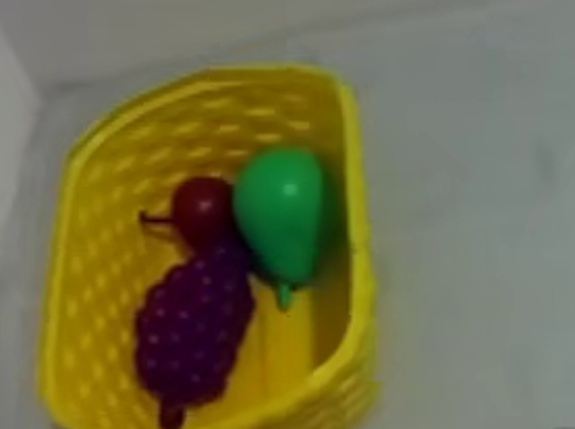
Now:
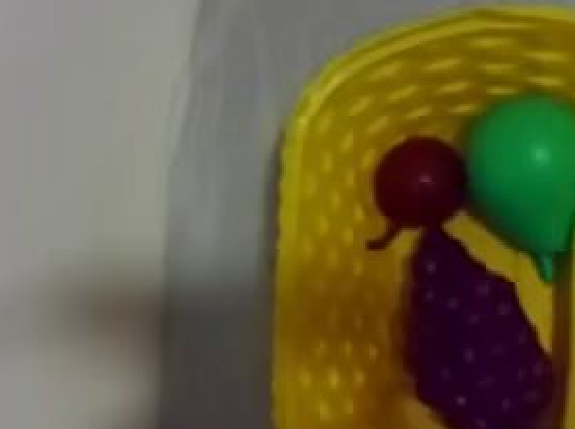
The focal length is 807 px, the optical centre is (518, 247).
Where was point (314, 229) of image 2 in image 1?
[84, 251]
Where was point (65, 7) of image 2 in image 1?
out of view
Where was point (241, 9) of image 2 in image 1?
[60, 136]
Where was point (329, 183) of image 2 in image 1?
[99, 221]
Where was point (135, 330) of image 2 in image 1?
out of view
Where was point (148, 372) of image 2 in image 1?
out of view
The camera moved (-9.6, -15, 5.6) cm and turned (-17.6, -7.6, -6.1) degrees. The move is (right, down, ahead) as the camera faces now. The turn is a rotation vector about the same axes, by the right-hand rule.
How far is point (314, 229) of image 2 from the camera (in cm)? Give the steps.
In image 1: (84, 251)
Lens distortion: too large to triangulate
Estimated depth ≈ 39.1 cm
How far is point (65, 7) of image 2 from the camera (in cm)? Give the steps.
In image 1: out of view, so can't triangulate
Estimated depth ≈ 39.0 cm
